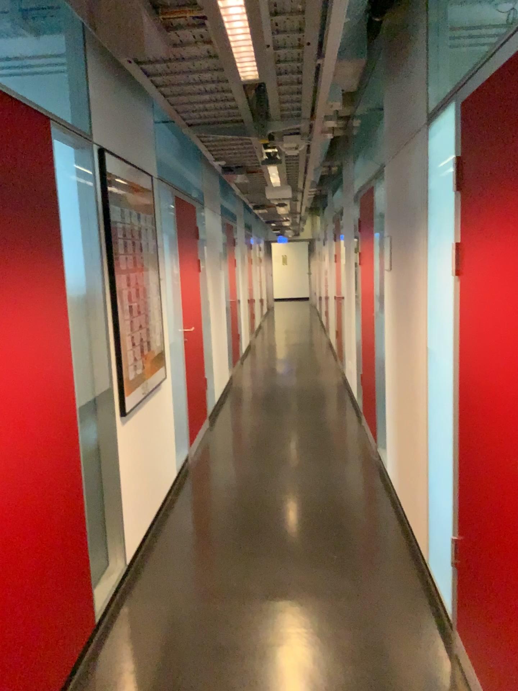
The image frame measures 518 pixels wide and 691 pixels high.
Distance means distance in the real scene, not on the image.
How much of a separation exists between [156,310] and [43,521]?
1901 millimetres

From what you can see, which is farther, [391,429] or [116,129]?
[391,429]

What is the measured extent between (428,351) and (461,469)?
0.72 meters

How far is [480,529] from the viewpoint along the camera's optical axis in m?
1.88

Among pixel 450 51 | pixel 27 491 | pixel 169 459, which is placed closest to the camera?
pixel 27 491

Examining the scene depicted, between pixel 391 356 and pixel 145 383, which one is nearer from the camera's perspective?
pixel 145 383

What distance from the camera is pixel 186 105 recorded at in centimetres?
268

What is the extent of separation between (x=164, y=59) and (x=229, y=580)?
93.0 inches

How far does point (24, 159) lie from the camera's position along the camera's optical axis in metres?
1.90

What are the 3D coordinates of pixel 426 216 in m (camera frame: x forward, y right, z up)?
(2.61, 0.76, 0.55)

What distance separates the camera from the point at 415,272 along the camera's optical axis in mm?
2959

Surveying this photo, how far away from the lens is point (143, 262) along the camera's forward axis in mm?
3367

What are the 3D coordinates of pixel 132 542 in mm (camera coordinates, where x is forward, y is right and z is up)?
(3178, -693, -1128)

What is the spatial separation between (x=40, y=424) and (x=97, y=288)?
0.80m

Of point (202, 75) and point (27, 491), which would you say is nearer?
point (27, 491)

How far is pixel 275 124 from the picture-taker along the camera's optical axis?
2996 mm

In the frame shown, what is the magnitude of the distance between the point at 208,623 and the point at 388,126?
268cm

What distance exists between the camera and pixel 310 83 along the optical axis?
95.0 inches

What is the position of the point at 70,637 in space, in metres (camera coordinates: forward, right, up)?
(2.24, -0.73, -1.16)

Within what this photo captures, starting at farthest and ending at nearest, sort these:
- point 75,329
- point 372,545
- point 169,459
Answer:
point 169,459
point 372,545
point 75,329

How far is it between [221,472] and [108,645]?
6.46 feet

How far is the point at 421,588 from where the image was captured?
2.76 metres

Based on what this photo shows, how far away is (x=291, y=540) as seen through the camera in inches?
129
